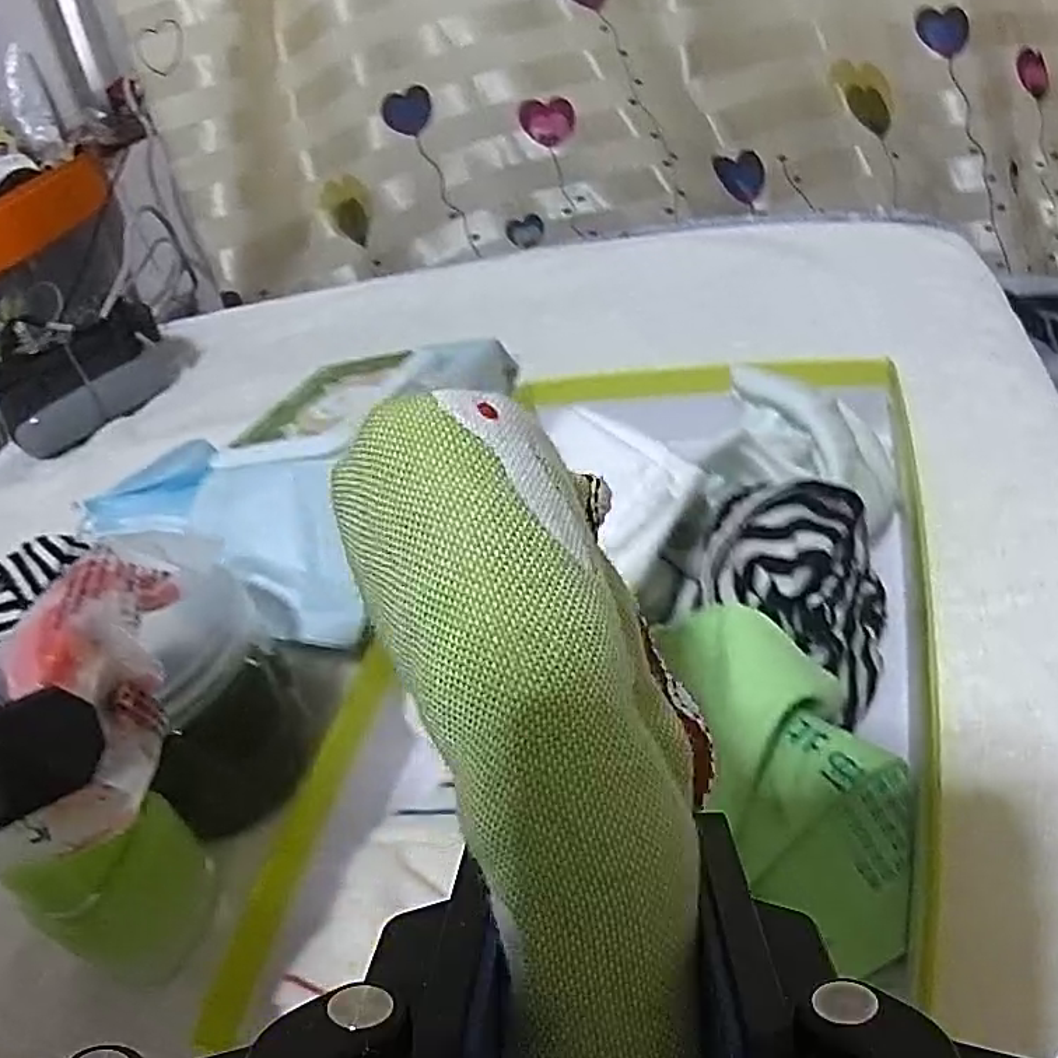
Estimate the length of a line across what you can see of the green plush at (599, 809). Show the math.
True size ≈ 2.7 cm
Opposite edges: (464, 843), (691, 787)
Apparent size = sqrt((691 - 464)^2 + (843 - 787)^2) = 234 px
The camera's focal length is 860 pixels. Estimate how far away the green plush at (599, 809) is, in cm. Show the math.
Distance from the camera = focal length * true size / apparent size = 860 * 2.7 / 234 = 9.9 cm
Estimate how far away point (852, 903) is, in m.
0.179
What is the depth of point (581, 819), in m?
0.089
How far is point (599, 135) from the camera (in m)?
0.687
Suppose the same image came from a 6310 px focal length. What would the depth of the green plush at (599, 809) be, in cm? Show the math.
Distance from the camera = focal length * true size / apparent size = 6310 * 2.7 / 234 = 72.8 cm
